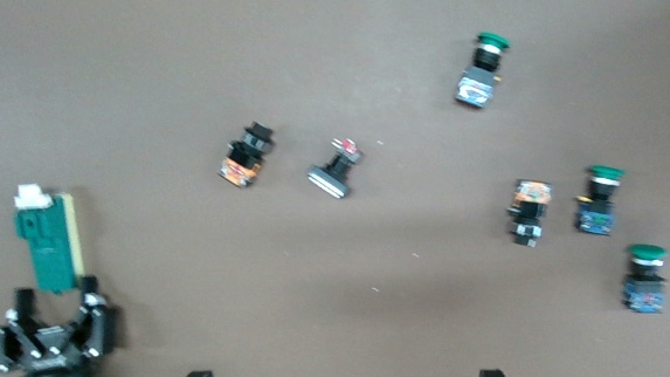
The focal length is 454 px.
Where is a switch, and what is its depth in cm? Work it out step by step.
Location: (48, 246)
Opposite edges: (40, 185), (57, 292)
Apparent size = √((57 − 40)² + (292 − 185)²) = 108 px
Actual size ≈ 13.8 cm
Depth = focal length × actual size / apparent size = 454 × 13.8 / 108 = 58.0 cm
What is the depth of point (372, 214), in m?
0.560
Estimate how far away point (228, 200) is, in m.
0.567
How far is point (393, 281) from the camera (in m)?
0.572
